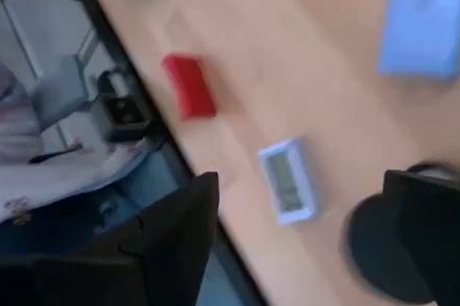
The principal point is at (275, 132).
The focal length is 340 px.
Hey, could you tell me where the small white clock sits relative to the gripper camera? Give me x, y, z in cm, with the axes defined as x right, y up, z backward.
(1.0, -4.2, -26.8)
How many cm is the black cylinder from the camera along each axis? The axes are x right, y up, z backward; give signed x, y, z.
(4.8, -4.9, -13.9)
